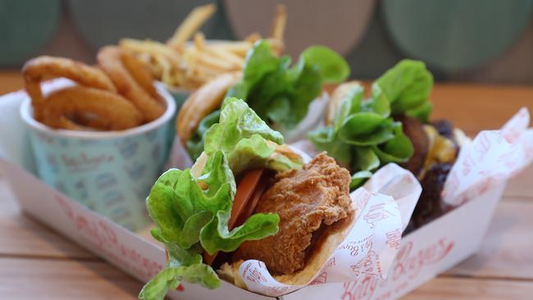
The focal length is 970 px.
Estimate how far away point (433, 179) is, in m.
0.634
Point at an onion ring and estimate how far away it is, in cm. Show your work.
Position in the image: (90, 104)
Endpoints: (43, 106), (140, 114)
Size in pixels = sqrt((140 - 43)**2 + (114 - 106)**2) = 97 px
Actual size ~ 6.6 cm
Distance = focal length * actual size / size in pixels = 970 * 6.6 / 97 = 66.0 cm
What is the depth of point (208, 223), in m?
0.503
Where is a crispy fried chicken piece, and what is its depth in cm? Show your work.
Position in the image: (300, 213)
Endpoints: (264, 261), (336, 164)
Size in pixels = sqrt((336 - 264)**2 + (261 - 164)**2) = 121 px
Actual size ~ 6.6 cm
Distance = focal length * actual size / size in pixels = 970 * 6.6 / 121 = 52.9 cm
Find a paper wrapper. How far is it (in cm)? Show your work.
Position in the image: (362, 238)
Endpoints: (266, 295), (420, 190)
Size in pixels = sqrt((420 - 266)**2 + (295 - 190)**2) = 186 px
Actual size ~ 10.1 cm
Distance = focal length * actual size / size in pixels = 970 * 10.1 / 186 = 52.7 cm
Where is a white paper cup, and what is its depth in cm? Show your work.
Position in the image: (104, 163)
Endpoints: (34, 153), (161, 170)
Size in pixels = sqrt((161 - 34)**2 + (170 - 153)**2) = 128 px
Actual size ~ 8.9 cm
Distance = focal length * actual size / size in pixels = 970 * 8.9 / 128 = 67.4 cm
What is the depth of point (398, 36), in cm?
99.0
